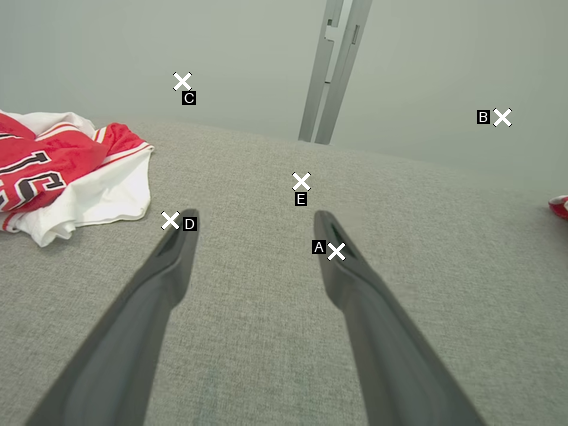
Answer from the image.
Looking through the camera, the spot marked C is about 63 cm away.
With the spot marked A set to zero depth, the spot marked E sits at 23 cm.
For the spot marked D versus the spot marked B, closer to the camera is the spot marked D.
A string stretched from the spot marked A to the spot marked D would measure 19 cm.
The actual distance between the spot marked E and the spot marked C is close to 49 cm.
